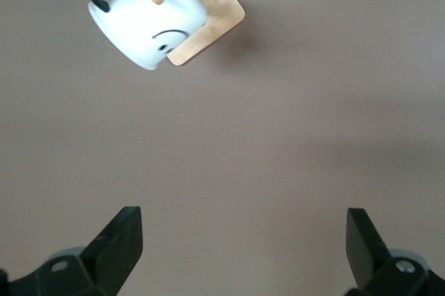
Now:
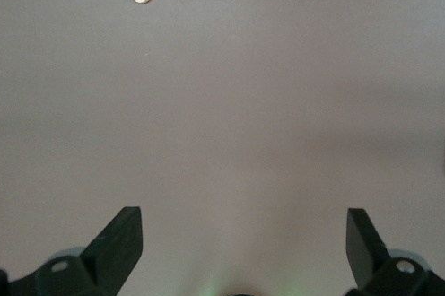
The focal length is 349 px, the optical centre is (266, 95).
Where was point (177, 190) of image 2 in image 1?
[206, 252]
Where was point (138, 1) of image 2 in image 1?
[175, 64]
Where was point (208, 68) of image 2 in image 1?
[242, 130]
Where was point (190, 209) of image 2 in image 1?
[219, 272]
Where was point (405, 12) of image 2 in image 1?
[441, 77]
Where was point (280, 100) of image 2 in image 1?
[314, 163]
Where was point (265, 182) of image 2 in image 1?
[297, 246]
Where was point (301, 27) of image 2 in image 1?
[336, 91]
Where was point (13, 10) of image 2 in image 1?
[52, 70]
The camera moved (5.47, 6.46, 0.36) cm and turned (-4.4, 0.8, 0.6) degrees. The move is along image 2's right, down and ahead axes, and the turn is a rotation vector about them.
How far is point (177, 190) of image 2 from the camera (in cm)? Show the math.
Match in image 1: (206, 252)
Lens distortion: small
Without the rotation = (206, 252) rotated by (4.4, -0.8, -0.6) degrees = (204, 222)
Parallax in y = 222 - 190 = 32 px
Pixels from centre = 222 - 95 = 127 px
Depth = (focal length * move down - pixels from centre * move ahead) / parallax = (349 * 6.46 - 127 * 0.36) / 32 = (2254.54 - 45.72) / 32 = 2208.82 / 32 = 69.0 cm
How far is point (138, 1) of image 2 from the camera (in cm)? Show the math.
Match in image 1: (175, 64)
Lens distortion: small
Without the rotation = (175, 64) rotated by (4.4, -0.8, -0.6) degrees = (168, 38)
Parallax in y = 38 - 1 = 37 px
Pixels from centre = 38 - 95 = -57 px
Depth = (focal length * move down - pixels from centre * move ahead) / parallax = (349 * 6.46 - (-57) * 0.36) / 37 = (2254.54 - (-20.52)) / 37 = 2275.06 / 37 = 61.5 cm
